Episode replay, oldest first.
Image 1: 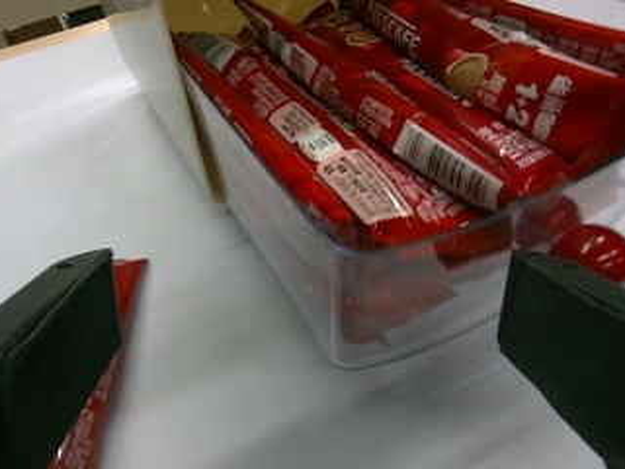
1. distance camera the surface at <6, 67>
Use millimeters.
317 millimeters
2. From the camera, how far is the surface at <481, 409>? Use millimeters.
137 millimeters
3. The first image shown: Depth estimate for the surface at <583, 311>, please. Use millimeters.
75 millimeters
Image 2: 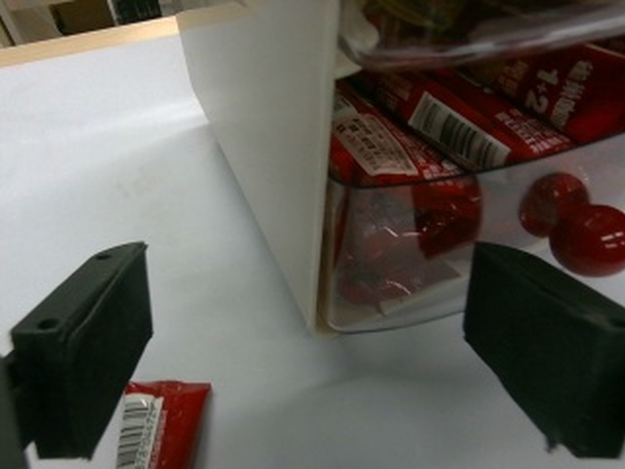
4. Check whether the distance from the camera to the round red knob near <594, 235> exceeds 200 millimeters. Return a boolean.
false
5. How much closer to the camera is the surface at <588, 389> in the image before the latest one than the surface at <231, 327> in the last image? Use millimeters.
77 millimeters
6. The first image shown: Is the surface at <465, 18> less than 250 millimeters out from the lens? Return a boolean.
true
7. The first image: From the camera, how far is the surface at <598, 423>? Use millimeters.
73 millimeters
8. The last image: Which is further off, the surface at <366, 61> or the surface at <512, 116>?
the surface at <512, 116>
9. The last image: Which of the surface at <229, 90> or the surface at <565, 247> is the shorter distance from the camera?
the surface at <565, 247>
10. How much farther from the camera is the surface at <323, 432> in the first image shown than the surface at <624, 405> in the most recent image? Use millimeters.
63 millimeters
